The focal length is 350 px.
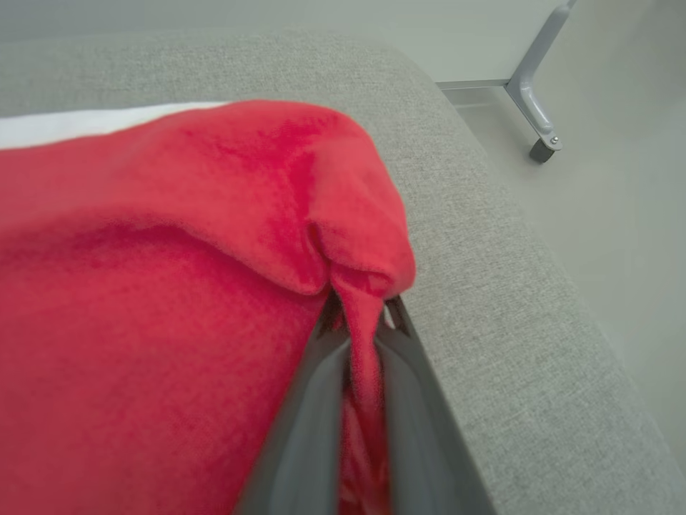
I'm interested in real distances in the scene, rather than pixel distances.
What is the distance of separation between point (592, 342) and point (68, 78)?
0.30 metres

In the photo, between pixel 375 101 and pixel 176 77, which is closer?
pixel 176 77

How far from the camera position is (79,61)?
18.9 cm

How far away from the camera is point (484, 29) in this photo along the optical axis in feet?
2.13

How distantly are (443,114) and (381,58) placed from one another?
0.07 meters

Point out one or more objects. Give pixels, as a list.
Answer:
- red garment (108,300)

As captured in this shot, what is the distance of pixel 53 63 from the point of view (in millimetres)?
185

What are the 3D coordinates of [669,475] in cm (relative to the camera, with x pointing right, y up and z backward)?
(15.3, -10.2, -15.5)

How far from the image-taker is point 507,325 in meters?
0.17

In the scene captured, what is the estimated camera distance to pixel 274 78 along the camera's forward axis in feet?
0.70

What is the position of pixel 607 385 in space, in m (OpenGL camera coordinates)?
(0.131, -0.063, -0.169)

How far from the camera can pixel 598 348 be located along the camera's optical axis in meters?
0.18

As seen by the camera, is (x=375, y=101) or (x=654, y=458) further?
(x=375, y=101)

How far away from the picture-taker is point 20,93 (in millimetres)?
169

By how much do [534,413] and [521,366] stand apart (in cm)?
2.0

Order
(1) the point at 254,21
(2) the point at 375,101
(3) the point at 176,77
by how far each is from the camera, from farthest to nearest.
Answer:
1. (1) the point at 254,21
2. (2) the point at 375,101
3. (3) the point at 176,77

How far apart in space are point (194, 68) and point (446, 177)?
0.525 feet

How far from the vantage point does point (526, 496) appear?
135mm
